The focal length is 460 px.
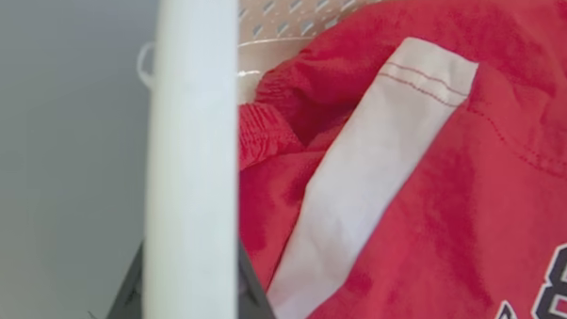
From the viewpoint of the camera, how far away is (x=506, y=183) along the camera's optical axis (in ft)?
0.518

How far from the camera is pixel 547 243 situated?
157 mm

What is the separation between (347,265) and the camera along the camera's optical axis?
0.147m

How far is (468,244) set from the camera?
15.1 centimetres

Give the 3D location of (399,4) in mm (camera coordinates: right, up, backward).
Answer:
(39, 53, -178)

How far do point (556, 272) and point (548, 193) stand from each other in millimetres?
25

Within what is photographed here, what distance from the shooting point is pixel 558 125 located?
0.562 ft

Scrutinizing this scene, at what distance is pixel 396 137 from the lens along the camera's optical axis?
158mm

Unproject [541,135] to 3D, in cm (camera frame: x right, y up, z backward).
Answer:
(8.1, 0.7, -16.9)

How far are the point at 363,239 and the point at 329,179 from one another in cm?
2.1

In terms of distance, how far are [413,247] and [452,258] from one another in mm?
12

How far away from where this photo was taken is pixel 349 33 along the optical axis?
0.574 feet

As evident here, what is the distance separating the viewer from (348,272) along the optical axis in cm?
14.6

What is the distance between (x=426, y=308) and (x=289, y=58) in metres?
0.098

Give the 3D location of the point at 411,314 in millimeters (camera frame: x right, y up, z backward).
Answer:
(37, -46, -144)

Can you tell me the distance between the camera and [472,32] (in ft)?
0.595
